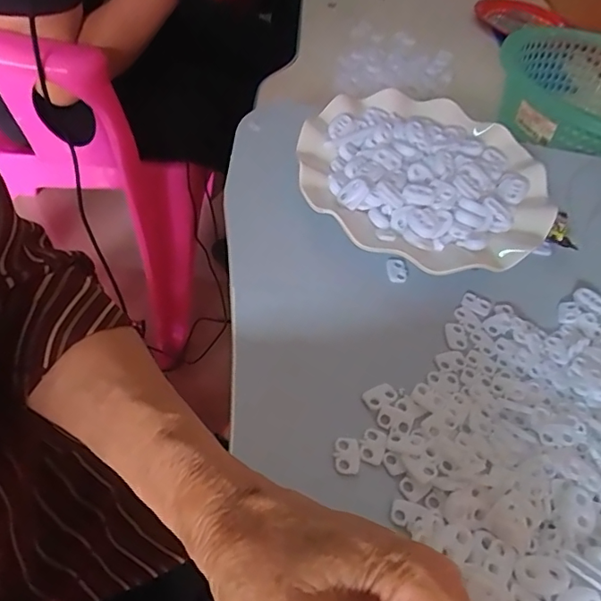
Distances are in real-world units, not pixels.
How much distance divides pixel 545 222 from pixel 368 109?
0.16m

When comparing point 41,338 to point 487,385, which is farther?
point 487,385

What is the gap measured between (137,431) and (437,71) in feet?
1.98

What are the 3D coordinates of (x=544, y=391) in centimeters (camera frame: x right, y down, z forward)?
(13.7, 5.1, 29.7)

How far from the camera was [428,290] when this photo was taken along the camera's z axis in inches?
13.22

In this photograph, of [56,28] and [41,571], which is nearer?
[41,571]

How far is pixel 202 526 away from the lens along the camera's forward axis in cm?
18.3

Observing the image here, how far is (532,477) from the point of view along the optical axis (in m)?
0.26

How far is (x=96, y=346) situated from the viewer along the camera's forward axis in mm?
258

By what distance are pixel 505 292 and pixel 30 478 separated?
12.91 inches

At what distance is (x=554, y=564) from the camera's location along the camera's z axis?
9.06 inches

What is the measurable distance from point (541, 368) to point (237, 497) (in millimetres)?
203

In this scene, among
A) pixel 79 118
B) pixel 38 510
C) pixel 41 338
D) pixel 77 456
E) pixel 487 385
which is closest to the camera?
pixel 41 338

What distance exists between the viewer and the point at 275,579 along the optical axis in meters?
0.16

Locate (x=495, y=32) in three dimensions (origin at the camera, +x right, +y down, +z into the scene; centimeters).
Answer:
(28.6, -39.3, 77.4)

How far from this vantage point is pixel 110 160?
773 millimetres

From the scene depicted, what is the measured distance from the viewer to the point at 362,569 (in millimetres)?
157

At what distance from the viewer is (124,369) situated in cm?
24.9

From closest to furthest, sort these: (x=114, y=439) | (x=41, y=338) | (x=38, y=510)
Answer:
(x=114, y=439) < (x=41, y=338) < (x=38, y=510)

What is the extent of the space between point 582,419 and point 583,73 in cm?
47.7

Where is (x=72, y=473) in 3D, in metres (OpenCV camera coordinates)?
(-0.157, 0.120, 0.365)

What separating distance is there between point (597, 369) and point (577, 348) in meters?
0.02

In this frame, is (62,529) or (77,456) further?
(77,456)
